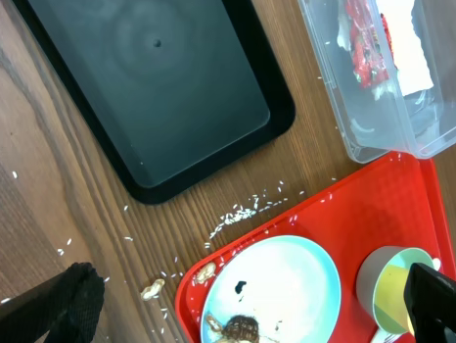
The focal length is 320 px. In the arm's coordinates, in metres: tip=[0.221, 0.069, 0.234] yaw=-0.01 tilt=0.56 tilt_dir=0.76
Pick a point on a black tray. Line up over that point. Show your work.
Black tray: at (160, 57)
Going straight down, the gripper lands at: (151, 182)
Offset right in the picture ≈ 0.010 m
Offset up in the picture ≈ 0.125 m
Picture right, in the arm's axes = (cos(yaw), sin(yaw)) = (cos(-0.01), sin(-0.01)) = (1.000, -0.010)
Picture up, in the arm's axes = (-sin(yaw), cos(yaw)) = (0.010, 1.000)
Move = offset right × picture right + offset up × picture up = 0.010 × (1.000, -0.010) + 0.125 × (0.010, 1.000) = (0.011, 0.125) m
Target = tip + move = (0.221, 0.069) + (0.011, 0.125) = (0.232, 0.194) m
Distance to move = √(0.011² + 0.125²) = 0.125 m
Lined up before moving (within 0.02 m)? 0.125 ≥ 0.02, so no
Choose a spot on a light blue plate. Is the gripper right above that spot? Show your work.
Light blue plate: at (289, 297)
Going straight down, the gripper lands at: (151, 182)
Offset right in the picture ≈ 0.160 m
Offset up in the picture ≈ -0.149 m
Picture right, in the arm's axes = (cos(yaw), sin(yaw)) = (cos(-0.01), sin(-0.01)) = (1.000, -0.010)
Picture up, in the arm's axes = (-sin(yaw), cos(yaw)) = (0.010, 1.000)
Move = offset right × picture right + offset up × picture up = 0.160 × (1.000, -0.010) + (-0.149) × (0.010, 1.000) = (0.159, -0.151) m
Target = tip + move = (0.221, 0.069) + (0.159, -0.151) = (0.380, -0.082) m
Distance to move = √(0.159² + (-0.151)²) = 0.219 m
Lined up (within 0.02 m)? 0.219 ≥ 0.02, so no
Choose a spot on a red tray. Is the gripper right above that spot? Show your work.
Red tray: at (378, 210)
Going straight down, the gripper lands at: (151, 182)
Offset right in the picture ≈ 0.307 m
Offset up in the picture ≈ -0.053 m
Picture right, in the arm's axes = (cos(yaw), sin(yaw)) = (cos(-0.01), sin(-0.01)) = (1.000, -0.010)
Picture up, in the arm's axes = (-sin(yaw), cos(yaw)) = (0.010, 1.000)
Move = offset right × picture right + offset up × picture up = 0.307 × (1.000, -0.010) + (-0.053) × (0.010, 1.000) = (0.306, -0.056) m
Target = tip + move = (0.221, 0.069) + (0.306, -0.056) = (0.527, 0.013) m
Distance to move = √(0.306² + (-0.056)²) = 0.311 m
Lined up (within 0.02 m)? 0.311 ≥ 0.02, so no
